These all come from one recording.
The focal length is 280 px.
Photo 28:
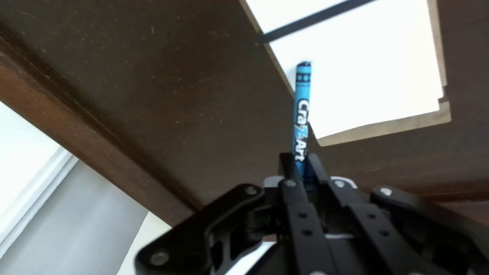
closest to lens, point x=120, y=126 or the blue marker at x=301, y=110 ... the blue marker at x=301, y=110
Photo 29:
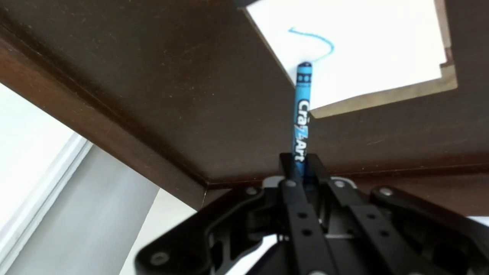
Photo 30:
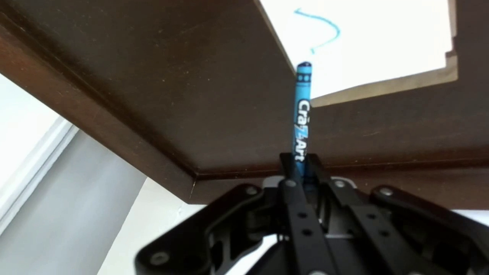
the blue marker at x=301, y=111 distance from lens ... 15.1 cm
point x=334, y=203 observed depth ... 11.5 cm
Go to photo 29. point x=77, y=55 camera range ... 23.4 cm
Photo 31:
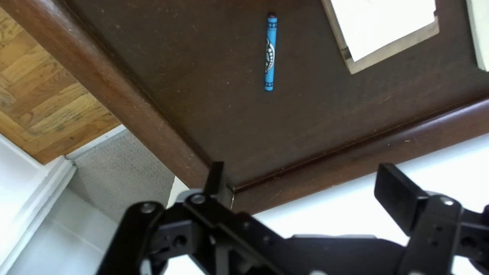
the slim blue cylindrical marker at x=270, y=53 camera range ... 28.3 cm
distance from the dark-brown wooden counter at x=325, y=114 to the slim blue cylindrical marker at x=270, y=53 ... 10.0 cm
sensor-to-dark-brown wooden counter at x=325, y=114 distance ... 32.8 cm
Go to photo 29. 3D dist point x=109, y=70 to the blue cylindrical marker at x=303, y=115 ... 17.7 cm
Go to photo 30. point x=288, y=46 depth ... 15.3 cm
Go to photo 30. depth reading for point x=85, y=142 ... 136.0 cm
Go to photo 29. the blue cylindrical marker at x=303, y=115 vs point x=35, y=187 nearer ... the blue cylindrical marker at x=303, y=115
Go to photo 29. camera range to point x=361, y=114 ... 20.7 cm
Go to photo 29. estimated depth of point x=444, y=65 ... 13.9 cm
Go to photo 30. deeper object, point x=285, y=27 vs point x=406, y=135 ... point x=406, y=135
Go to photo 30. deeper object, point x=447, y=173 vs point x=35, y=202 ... point x=35, y=202
